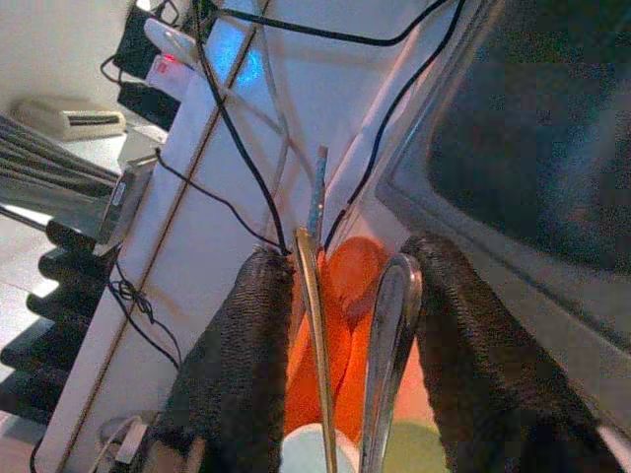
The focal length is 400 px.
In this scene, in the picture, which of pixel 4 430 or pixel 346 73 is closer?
pixel 346 73

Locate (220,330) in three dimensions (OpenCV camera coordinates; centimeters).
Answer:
(-1.7, 1.6, 7.0)

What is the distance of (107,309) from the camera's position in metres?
0.506

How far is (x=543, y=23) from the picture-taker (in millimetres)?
362

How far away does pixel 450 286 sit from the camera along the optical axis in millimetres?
77

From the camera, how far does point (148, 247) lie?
483 mm

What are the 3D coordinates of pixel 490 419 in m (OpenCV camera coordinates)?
(0.027, 0.028, 0.062)

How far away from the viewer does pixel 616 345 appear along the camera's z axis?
5.13 inches

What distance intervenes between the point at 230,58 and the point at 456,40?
240 mm

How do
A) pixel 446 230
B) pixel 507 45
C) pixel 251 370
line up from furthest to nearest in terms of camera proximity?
pixel 507 45
pixel 446 230
pixel 251 370

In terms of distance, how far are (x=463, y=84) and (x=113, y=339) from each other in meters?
0.517

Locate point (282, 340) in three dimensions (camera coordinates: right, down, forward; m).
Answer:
(-0.007, 0.019, 0.075)

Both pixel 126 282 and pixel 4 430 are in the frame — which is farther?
pixel 4 430

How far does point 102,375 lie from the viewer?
0.549 meters

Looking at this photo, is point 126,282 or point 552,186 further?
point 126,282

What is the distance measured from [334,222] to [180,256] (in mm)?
199

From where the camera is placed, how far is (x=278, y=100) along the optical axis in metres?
0.450

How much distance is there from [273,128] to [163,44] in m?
0.149

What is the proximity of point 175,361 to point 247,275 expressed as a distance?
526 mm

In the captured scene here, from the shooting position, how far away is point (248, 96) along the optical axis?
0.445 metres

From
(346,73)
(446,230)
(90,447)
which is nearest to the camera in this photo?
(446,230)

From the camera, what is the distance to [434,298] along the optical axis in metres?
0.082
